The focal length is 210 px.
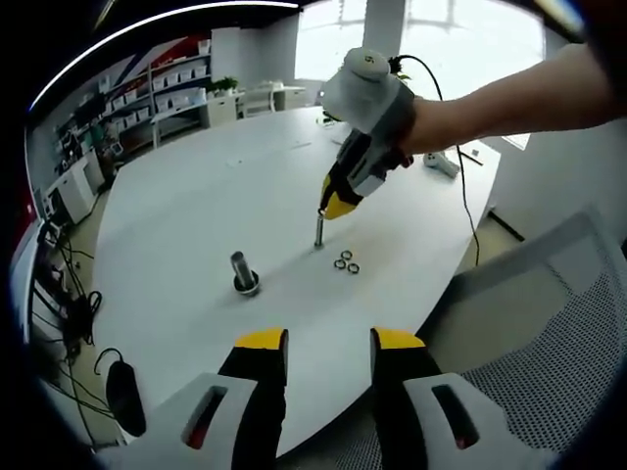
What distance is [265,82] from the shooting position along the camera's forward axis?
8.648 feet

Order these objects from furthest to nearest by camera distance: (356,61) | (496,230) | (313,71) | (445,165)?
(313,71) > (496,230) > (445,165) > (356,61)

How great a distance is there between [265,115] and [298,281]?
1102 millimetres

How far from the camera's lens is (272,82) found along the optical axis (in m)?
2.732

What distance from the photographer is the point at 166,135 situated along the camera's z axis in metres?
3.473

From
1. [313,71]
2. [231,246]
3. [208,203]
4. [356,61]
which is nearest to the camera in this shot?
[356,61]

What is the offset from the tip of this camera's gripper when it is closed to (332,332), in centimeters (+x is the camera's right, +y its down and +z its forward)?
(1.2, 6.6, 11.2)

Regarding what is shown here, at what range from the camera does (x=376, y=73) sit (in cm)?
12.0

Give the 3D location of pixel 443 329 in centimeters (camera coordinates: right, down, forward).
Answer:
(17.1, 13.3, 24.4)

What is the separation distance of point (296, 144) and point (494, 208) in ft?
7.900

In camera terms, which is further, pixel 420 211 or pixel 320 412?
pixel 420 211

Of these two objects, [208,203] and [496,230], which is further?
[496,230]

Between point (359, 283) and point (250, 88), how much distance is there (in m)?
3.551

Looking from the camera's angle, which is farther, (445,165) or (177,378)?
(445,165)

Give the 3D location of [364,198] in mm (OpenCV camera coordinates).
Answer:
(87, -86, 443)

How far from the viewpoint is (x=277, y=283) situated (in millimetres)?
281

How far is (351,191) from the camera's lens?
231mm

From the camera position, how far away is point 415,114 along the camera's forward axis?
165 millimetres

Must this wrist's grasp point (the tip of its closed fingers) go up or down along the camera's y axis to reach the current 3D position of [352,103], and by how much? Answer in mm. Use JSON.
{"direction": "up", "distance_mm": 161}

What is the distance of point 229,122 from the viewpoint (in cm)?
89.9

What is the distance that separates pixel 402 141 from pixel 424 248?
229 millimetres

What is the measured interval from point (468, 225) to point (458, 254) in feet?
0.410

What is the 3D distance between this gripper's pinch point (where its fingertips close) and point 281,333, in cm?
3.5

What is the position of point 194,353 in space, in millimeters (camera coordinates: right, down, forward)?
(-164, 146, 191)

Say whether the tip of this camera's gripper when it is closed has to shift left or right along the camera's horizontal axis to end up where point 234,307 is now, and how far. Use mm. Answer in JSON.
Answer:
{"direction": "left", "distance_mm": 118}

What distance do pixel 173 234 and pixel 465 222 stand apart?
644mm

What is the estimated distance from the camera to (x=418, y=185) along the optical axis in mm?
514
